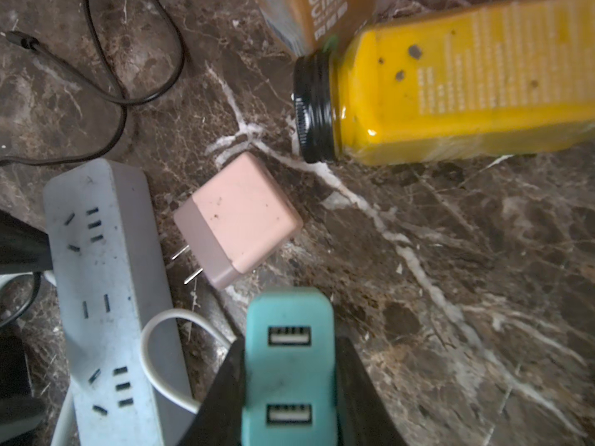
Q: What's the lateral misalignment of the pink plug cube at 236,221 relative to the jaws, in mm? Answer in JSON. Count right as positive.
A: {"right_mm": -25}
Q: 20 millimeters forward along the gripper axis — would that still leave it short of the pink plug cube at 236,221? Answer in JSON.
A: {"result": true}
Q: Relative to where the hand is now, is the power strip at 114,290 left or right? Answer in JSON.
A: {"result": "left"}
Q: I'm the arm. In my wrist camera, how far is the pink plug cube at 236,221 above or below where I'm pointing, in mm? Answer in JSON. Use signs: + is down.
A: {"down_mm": -24}
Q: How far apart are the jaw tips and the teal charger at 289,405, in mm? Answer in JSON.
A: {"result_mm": 19}
